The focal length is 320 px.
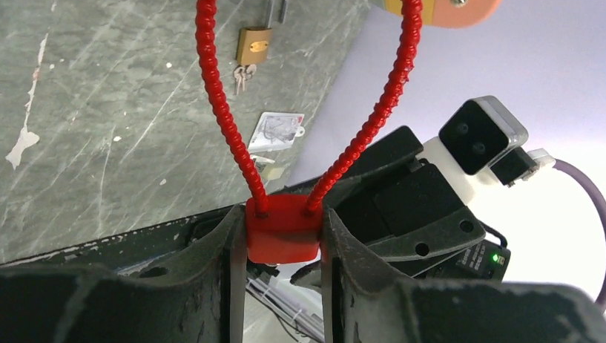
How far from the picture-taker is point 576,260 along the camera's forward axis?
0.660 metres

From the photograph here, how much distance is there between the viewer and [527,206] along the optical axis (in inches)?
26.85

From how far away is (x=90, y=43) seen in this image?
266 millimetres

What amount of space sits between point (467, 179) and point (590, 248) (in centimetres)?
65.0

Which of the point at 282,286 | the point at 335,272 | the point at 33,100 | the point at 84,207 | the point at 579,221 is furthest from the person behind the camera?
the point at 282,286

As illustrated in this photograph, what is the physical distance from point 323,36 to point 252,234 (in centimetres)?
55.3

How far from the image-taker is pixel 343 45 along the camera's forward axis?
70.7cm

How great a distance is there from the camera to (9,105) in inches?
9.43

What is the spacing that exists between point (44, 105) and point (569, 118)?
0.847 m

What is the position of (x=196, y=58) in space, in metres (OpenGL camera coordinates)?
(-0.124, 0.131, -0.371)

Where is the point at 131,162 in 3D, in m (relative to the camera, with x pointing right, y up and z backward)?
(-0.197, 0.011, -0.366)

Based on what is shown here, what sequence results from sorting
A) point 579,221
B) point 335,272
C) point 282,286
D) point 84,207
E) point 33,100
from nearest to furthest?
point 335,272 → point 33,100 → point 84,207 → point 579,221 → point 282,286

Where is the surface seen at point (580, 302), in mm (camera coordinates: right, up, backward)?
(28, -13, -32)

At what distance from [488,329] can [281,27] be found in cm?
50.8

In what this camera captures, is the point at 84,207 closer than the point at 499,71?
Yes

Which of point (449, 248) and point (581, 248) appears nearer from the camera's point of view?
point (449, 248)

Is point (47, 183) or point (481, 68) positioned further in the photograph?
point (481, 68)

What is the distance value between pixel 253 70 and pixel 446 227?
1.182ft

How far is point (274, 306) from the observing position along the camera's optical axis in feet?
2.951

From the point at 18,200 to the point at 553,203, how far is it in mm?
868

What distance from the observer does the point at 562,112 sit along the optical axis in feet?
2.131

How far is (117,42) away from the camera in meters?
0.285

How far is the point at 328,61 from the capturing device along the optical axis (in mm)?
683
